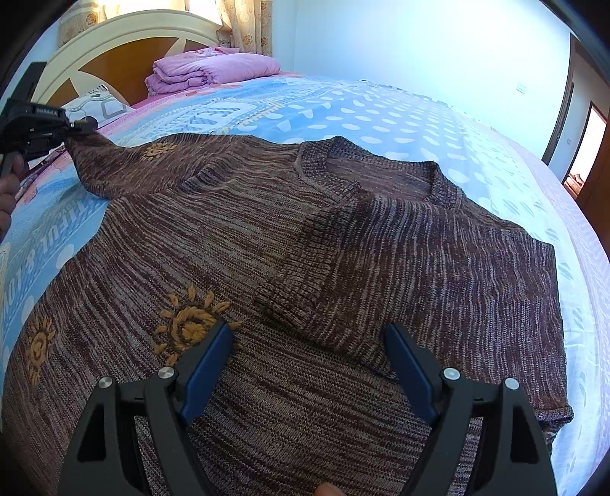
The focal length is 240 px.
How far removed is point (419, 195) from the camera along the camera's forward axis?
0.194 metres

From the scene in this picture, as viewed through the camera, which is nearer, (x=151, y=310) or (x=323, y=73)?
(x=151, y=310)

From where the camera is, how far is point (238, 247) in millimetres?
148

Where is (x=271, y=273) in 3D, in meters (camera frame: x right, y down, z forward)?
(-0.021, 0.007, 0.136)

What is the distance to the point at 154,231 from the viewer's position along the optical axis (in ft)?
0.503

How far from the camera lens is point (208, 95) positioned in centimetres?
50.7

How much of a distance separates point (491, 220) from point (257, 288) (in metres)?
0.220

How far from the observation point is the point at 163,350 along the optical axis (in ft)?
0.326

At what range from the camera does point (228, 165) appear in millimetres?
213

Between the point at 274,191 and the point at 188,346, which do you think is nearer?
the point at 188,346

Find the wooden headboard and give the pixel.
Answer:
(114, 60)

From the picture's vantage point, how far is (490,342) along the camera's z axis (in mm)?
100

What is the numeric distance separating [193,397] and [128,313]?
86 mm

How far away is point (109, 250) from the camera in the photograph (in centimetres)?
13.4

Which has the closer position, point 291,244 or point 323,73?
point 291,244

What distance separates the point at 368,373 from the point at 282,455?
0.173ft

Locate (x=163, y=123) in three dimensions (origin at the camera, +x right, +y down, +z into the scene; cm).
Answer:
(-30.3, -29.3, 36.1)

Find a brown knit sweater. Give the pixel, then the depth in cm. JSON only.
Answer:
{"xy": [236, 237], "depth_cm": 15.4}

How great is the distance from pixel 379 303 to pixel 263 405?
76 millimetres
